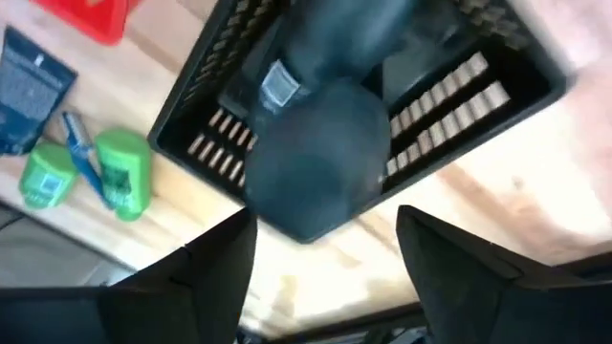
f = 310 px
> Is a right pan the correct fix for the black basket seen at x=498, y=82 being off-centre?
Yes.
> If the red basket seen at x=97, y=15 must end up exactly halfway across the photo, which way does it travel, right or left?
Right.
